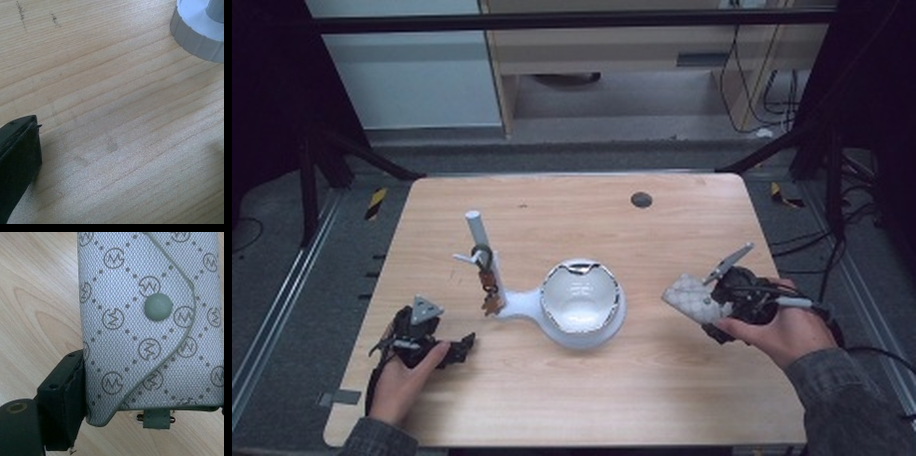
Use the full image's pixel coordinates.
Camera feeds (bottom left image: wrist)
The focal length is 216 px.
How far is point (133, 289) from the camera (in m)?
0.079
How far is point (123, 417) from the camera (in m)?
0.200
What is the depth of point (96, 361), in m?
0.082
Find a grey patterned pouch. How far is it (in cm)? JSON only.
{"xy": [149, 305], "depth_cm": 7.8}
